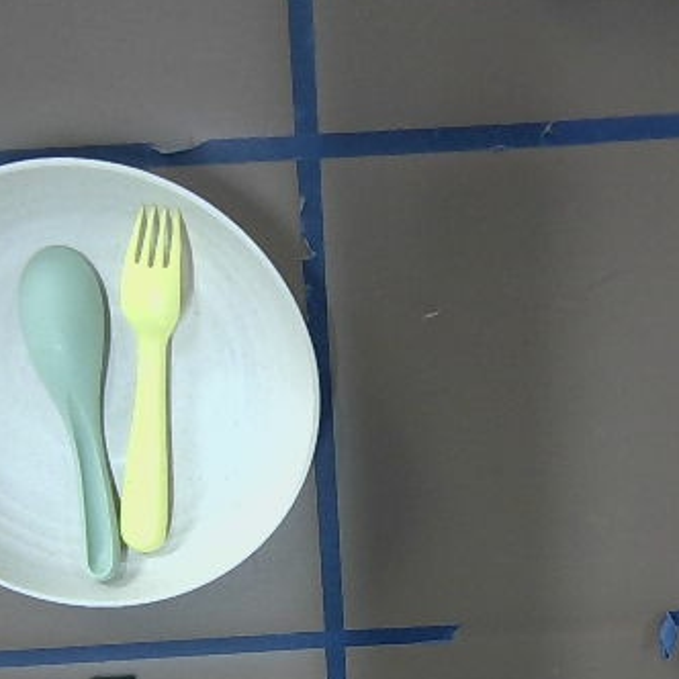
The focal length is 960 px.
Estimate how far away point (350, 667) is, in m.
0.490
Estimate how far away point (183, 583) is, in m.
0.441
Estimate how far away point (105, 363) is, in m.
0.421
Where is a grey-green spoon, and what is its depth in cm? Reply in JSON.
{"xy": [84, 383], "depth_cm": 41.3}
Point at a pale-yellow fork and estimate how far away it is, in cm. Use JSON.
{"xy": [148, 414], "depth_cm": 42.2}
